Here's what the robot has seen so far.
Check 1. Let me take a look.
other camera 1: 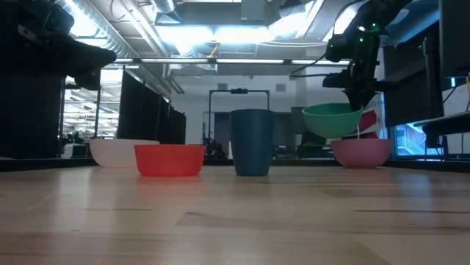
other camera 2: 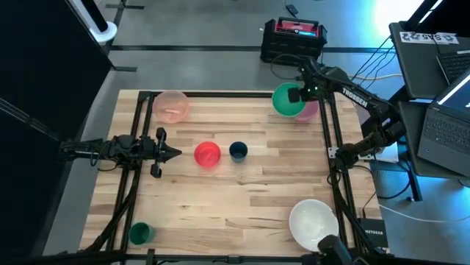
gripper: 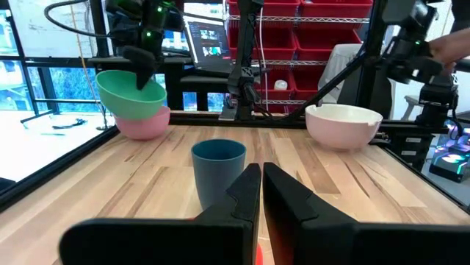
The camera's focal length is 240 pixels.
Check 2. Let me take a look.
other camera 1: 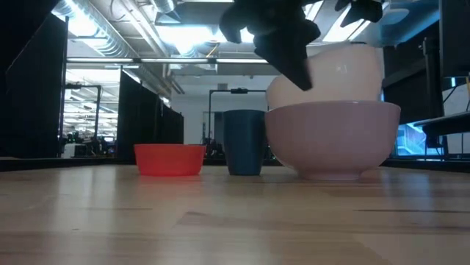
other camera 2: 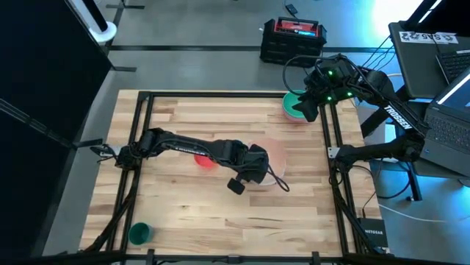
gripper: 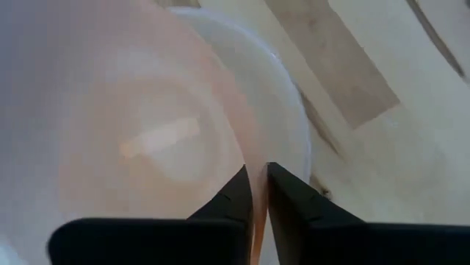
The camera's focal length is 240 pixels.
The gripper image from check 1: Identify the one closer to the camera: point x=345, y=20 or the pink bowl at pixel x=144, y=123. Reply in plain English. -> The pink bowl at pixel x=144, y=123, I think.
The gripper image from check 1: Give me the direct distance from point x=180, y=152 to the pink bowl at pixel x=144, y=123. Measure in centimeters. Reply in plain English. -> ~11.6cm
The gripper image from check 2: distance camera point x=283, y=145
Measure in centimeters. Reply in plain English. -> Somewhere near 21.7cm.
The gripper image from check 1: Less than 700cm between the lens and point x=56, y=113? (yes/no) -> Yes.
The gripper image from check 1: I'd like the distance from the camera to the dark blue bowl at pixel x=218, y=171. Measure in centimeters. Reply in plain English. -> Approximately 30.3cm.
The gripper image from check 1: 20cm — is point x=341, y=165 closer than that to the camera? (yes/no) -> No.
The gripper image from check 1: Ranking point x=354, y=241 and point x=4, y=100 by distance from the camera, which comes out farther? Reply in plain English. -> Point x=4, y=100 is more distant.
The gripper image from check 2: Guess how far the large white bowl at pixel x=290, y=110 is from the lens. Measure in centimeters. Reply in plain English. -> 21.5cm from the camera.
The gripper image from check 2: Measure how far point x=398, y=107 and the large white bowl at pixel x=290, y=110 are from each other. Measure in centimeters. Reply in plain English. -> ~8.7cm
